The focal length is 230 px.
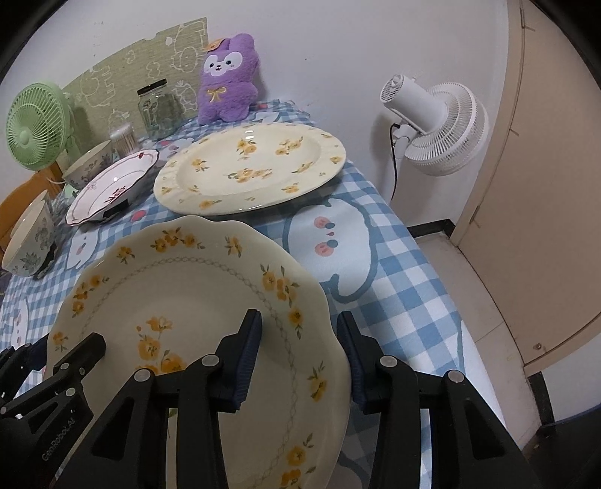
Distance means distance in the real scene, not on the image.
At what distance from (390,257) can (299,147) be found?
0.177m

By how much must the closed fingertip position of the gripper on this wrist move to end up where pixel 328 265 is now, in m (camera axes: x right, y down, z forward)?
(0.020, -0.032, 0.034)

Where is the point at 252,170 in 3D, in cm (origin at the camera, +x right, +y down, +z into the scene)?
(-5.3, -10.0, 24.8)

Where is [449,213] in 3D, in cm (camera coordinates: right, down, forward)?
(81.8, -24.5, 104.9)

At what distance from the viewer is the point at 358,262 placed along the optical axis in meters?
0.163

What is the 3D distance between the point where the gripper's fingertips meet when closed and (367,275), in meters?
0.059

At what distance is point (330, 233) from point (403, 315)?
8.4 centimetres

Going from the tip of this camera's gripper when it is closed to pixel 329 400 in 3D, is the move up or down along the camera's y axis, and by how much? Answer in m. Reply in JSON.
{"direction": "down", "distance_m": 0.020}

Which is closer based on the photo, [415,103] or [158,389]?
[158,389]

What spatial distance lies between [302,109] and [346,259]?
21.60 inches

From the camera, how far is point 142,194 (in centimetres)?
25.6

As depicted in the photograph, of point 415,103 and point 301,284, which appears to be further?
point 415,103

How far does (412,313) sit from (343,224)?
3.57 inches

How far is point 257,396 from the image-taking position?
0.328 ft

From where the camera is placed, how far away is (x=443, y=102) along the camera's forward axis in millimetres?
393

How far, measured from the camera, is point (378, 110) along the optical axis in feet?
1.869

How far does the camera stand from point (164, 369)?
11.3 centimetres

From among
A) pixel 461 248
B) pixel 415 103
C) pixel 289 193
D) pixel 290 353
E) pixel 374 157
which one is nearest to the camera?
pixel 290 353

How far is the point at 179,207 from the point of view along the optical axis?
166 millimetres

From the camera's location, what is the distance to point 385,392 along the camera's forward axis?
0.066m

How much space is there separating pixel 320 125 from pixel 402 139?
0.238 metres

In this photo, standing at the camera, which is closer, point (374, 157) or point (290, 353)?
point (290, 353)

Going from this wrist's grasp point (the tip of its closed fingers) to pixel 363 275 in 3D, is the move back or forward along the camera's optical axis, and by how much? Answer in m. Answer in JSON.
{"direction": "forward", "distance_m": 0.027}

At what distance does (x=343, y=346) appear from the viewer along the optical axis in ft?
0.311

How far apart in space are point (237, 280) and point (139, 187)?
0.227 metres

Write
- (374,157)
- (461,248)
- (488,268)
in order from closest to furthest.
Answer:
1. (374,157)
2. (488,268)
3. (461,248)

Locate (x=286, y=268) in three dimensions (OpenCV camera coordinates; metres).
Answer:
(-0.006, 0.005, 0.122)
